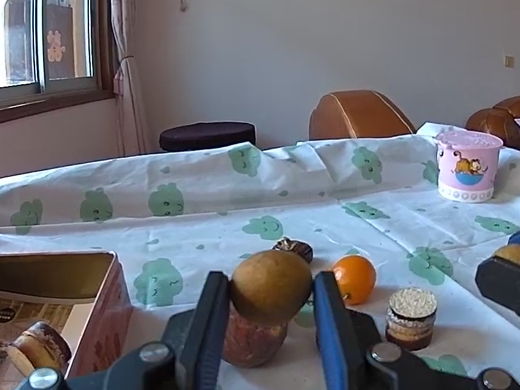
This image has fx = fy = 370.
The true width of the yellow-brown round fruit near x=272, y=281 is 2.6 cm.
The estimated distance from the pink tin near x=467, y=153 to the small round layered cake near x=40, y=347 is 49.6 cm.
Out of the pink tin near x=467, y=153 and the small round layered cake near x=40, y=347, the one further from the camera is the pink tin.
